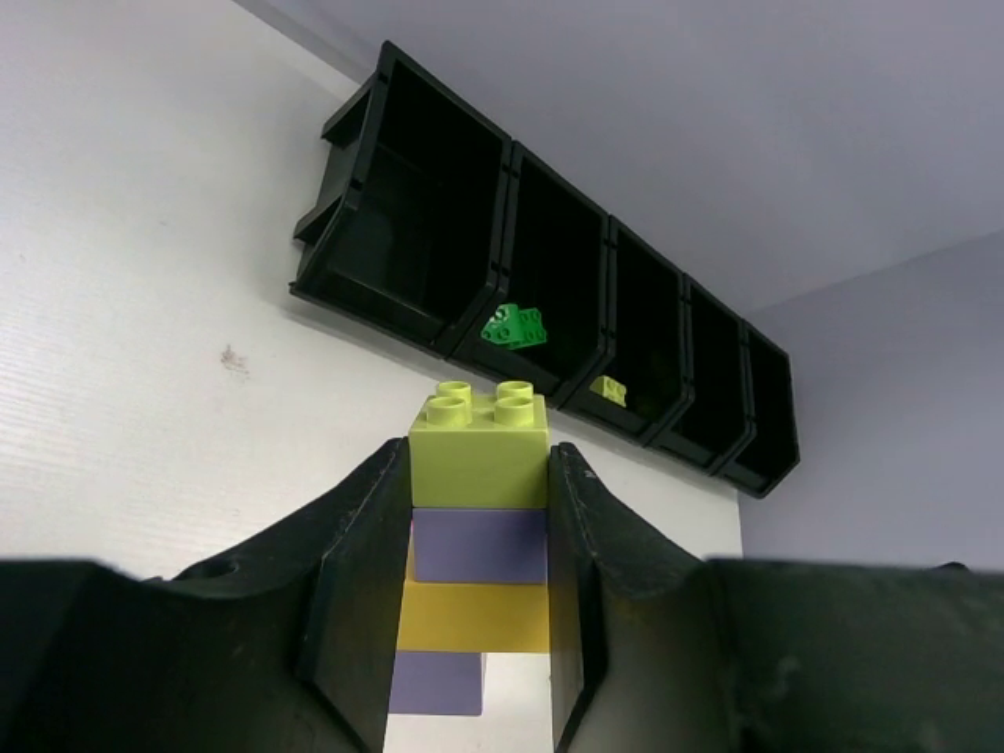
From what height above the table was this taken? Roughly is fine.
~357mm
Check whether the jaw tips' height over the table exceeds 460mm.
no
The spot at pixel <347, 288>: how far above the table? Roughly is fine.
~40mm
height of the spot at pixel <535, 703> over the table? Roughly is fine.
~0mm
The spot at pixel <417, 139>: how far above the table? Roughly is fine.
~30mm
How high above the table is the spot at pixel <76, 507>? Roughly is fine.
~0mm
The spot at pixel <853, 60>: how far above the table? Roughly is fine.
~272mm
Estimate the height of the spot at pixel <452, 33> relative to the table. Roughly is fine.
~61mm
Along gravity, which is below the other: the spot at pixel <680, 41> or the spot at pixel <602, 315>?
the spot at pixel <602, 315>
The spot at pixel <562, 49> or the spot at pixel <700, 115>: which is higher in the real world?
the spot at pixel <700, 115>
